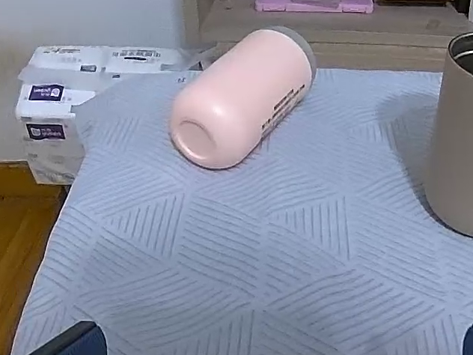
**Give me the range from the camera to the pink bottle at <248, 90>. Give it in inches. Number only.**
14.1

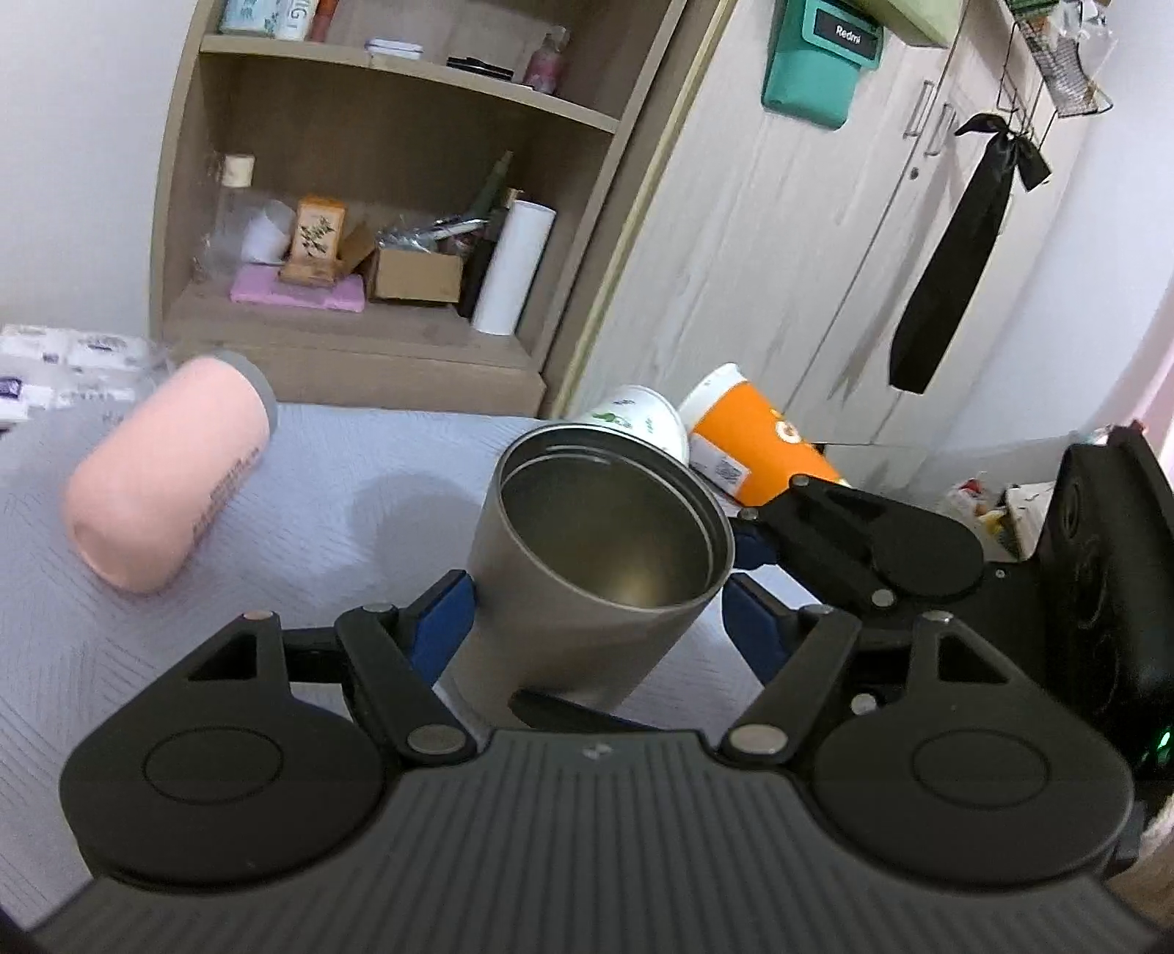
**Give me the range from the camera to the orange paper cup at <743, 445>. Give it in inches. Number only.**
15.1

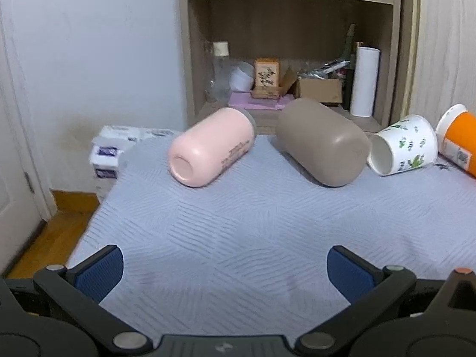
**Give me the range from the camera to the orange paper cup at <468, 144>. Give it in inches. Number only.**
13.5

